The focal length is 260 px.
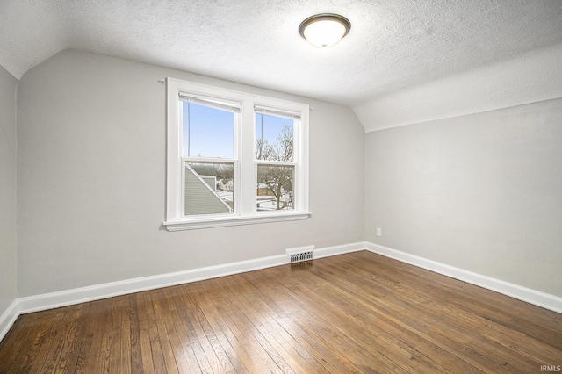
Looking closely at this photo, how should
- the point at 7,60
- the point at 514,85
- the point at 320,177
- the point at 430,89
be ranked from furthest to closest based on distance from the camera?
1. the point at 320,177
2. the point at 430,89
3. the point at 514,85
4. the point at 7,60

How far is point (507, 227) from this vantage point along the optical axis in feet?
9.43

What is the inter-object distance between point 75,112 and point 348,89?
3.12 metres

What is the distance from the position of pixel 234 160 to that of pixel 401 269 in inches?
108

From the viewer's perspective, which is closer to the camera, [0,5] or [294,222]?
[0,5]

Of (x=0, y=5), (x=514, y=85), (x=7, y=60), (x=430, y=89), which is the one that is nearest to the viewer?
(x=0, y=5)

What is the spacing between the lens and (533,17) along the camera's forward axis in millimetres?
1848

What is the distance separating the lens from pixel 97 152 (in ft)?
8.41

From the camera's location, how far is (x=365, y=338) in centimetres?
200

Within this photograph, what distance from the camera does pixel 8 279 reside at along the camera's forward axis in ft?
6.93

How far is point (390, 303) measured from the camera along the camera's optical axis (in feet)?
8.47

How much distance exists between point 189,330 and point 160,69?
8.72ft

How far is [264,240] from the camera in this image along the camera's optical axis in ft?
11.6

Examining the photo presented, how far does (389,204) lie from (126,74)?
398 centimetres

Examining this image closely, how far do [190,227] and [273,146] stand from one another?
5.29 feet

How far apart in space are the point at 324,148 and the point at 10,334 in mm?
3902

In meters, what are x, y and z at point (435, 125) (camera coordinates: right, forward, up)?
(2.15, 3.57, 0.86)

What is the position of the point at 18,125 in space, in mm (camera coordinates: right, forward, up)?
(-2311, 2252, 544)

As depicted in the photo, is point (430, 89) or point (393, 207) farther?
point (393, 207)

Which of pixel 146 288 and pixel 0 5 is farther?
pixel 146 288

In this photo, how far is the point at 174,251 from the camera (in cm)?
294

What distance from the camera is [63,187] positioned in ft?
7.96

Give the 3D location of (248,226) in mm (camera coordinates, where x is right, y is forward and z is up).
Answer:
(-439, 3418, -521)
